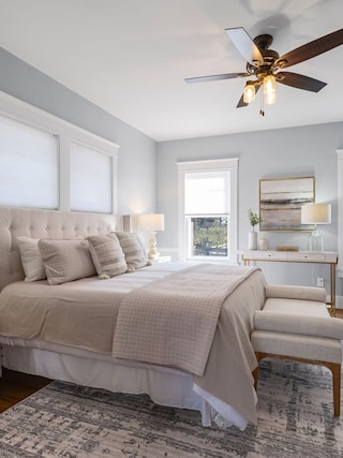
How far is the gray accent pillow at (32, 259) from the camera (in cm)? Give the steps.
Edges: (25, 236), (34, 281)
True size ~ 39.4 cm
Apparent size = sqrt((34 - 25)**2 + (281 - 236)**2) = 46 px
Focal length ~ 320 px
Depth = focal length * true size / apparent size = 320 * 39.4 / 46 = 274.1 cm
